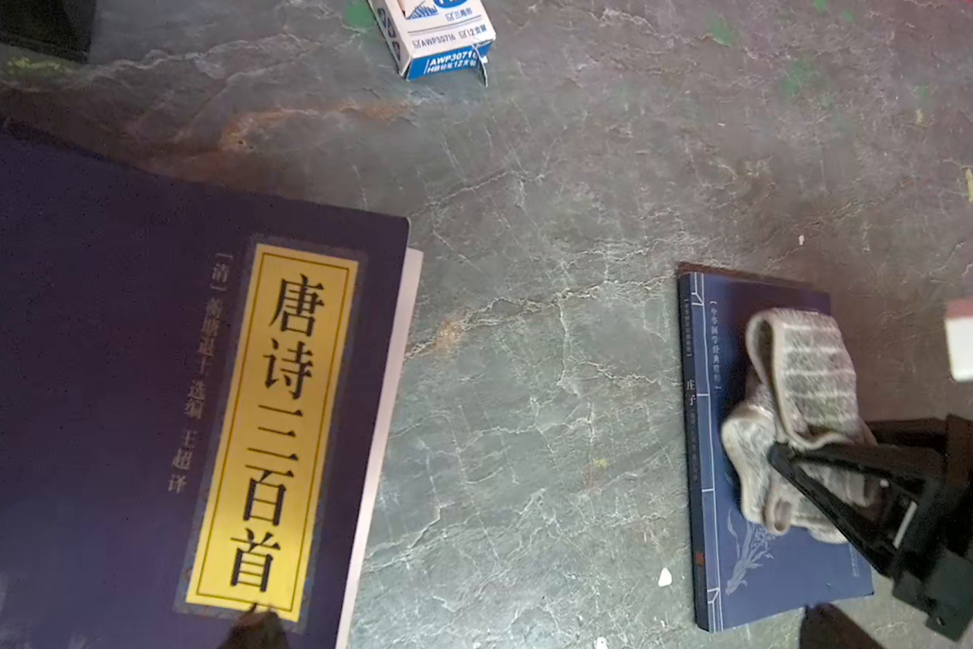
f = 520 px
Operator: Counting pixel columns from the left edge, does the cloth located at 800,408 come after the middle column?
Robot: yes
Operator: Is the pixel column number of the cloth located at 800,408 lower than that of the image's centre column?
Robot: no
